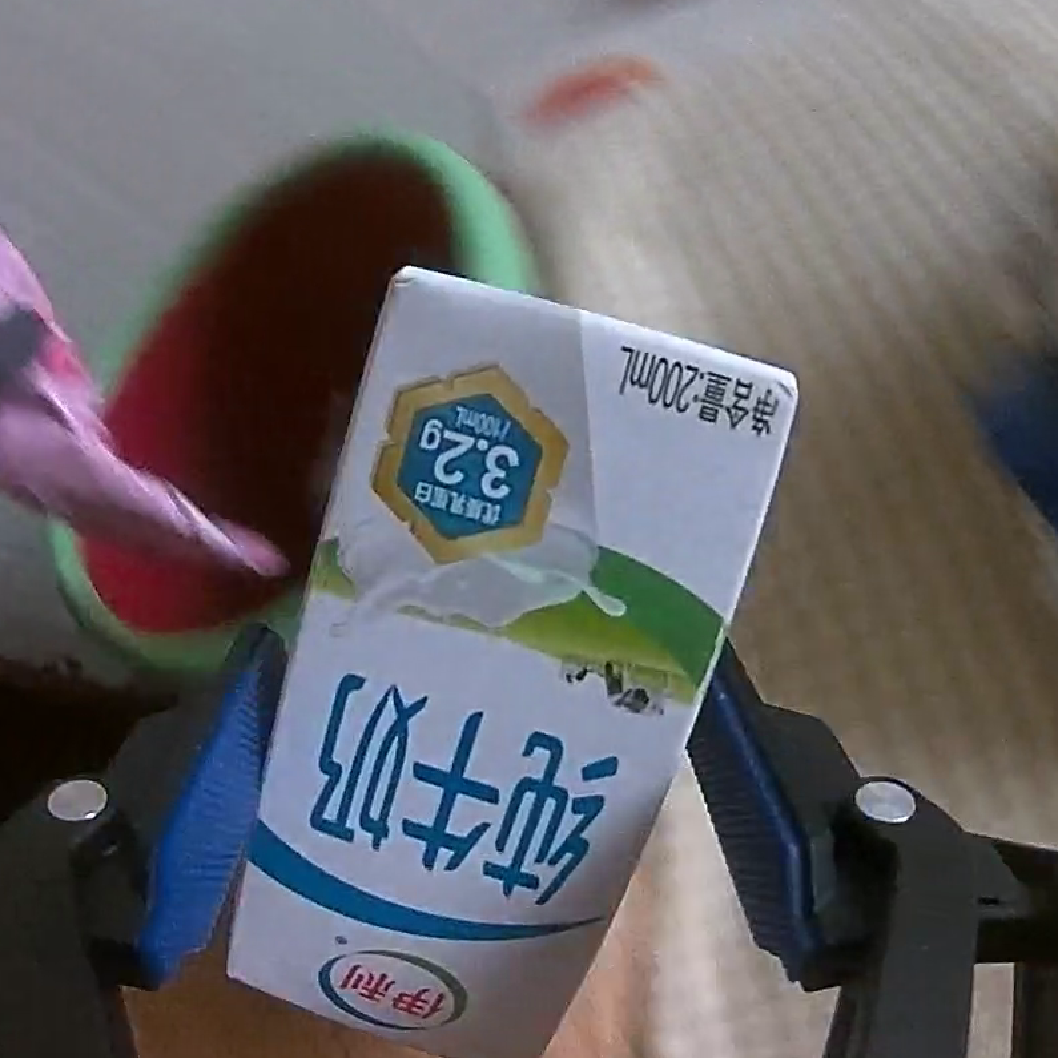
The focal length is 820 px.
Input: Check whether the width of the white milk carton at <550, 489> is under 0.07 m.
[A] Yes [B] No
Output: A
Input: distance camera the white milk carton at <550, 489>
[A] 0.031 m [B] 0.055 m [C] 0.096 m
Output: C
